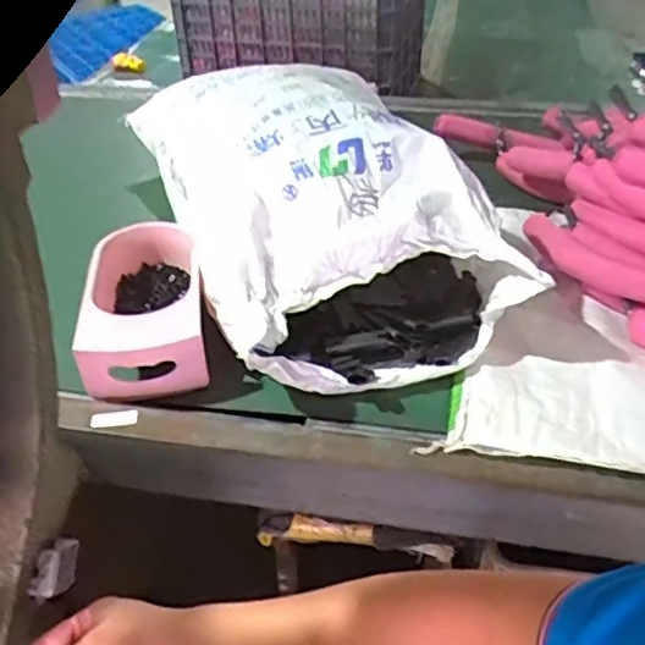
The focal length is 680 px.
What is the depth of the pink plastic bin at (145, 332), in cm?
95.0
